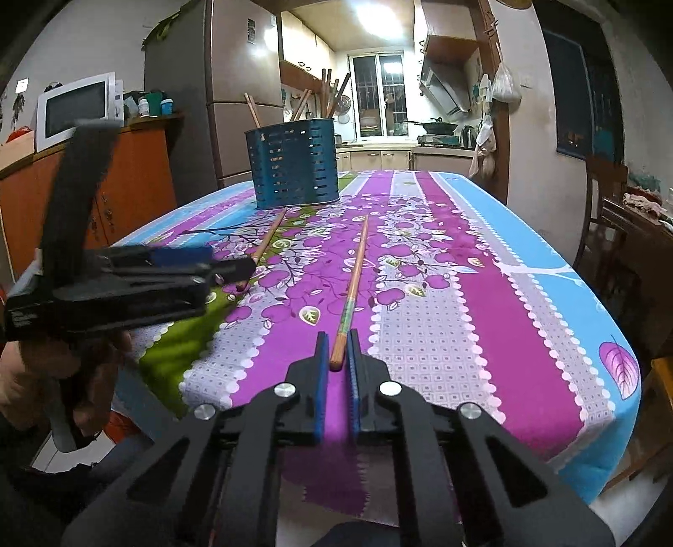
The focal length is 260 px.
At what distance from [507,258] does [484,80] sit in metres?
1.630

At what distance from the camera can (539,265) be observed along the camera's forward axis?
0.610 feet

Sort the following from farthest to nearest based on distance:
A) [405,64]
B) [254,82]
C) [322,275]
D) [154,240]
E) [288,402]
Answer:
[405,64] > [254,82] > [154,240] > [322,275] > [288,402]

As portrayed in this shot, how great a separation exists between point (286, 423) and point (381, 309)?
0.103 metres

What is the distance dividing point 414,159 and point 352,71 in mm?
2502

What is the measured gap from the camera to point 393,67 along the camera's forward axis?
2.682 meters

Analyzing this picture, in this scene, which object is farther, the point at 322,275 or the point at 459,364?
the point at 322,275

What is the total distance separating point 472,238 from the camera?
0.245 m

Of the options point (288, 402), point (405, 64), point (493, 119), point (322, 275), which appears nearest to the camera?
point (288, 402)

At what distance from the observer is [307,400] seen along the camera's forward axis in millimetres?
77

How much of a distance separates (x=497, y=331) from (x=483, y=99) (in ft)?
5.474

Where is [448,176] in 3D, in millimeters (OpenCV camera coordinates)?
(311, -287, 637)

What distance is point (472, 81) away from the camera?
4.690 feet

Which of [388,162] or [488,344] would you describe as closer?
[488,344]

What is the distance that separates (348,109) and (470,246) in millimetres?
3657

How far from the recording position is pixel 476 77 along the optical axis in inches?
51.73

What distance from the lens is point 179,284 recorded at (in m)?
0.102

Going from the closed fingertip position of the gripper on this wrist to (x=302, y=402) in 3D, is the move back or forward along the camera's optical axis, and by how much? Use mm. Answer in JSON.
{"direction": "back", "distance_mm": 53}

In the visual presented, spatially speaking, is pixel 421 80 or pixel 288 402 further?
pixel 421 80

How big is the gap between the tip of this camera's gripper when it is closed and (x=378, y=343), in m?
0.021

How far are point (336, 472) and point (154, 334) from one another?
0.500 feet

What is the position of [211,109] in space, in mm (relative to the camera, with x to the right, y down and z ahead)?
(-532, -708, 816)

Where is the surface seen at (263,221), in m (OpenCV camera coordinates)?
(-0.107, -0.082, 0.356)

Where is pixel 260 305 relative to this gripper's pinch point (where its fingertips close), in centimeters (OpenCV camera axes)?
(-5.5, -1.8, 4.4)

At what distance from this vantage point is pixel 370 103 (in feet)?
10.038

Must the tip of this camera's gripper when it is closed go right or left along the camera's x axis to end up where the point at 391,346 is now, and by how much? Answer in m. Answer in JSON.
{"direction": "right", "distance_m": 0.027}

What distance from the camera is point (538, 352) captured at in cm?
10.7
